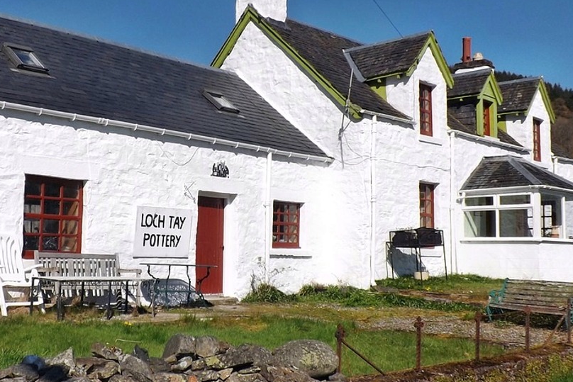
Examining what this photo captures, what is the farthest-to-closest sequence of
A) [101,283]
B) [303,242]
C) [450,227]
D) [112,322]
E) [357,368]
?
[450,227], [303,242], [101,283], [112,322], [357,368]

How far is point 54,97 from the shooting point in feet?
41.9

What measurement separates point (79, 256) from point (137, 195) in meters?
1.88

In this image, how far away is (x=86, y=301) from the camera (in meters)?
12.3

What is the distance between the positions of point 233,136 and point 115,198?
3094 mm

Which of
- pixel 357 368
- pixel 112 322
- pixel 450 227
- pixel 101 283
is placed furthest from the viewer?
pixel 450 227

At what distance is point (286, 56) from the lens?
18.8 m

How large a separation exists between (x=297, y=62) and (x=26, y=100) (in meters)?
8.03

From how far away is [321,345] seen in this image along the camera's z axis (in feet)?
21.5

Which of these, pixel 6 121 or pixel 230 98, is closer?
pixel 6 121

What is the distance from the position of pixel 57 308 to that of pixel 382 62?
11.3 meters

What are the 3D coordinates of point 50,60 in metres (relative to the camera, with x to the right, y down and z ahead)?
(-4.51, -2.50, 14.31)

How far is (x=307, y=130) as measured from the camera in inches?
713

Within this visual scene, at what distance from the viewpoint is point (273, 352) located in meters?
6.53

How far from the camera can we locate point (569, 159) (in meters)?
27.8

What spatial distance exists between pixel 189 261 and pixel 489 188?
30.8 ft

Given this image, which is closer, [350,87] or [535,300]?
[535,300]

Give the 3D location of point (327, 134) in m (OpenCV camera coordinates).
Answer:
(0.96, -1.34, 17.72)

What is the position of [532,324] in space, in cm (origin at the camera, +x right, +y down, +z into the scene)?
(397, 217, 1225)

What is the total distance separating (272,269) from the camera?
16.1 m

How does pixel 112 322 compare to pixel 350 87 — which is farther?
pixel 350 87

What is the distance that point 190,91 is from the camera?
16.7 m

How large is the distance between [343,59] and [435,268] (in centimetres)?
603
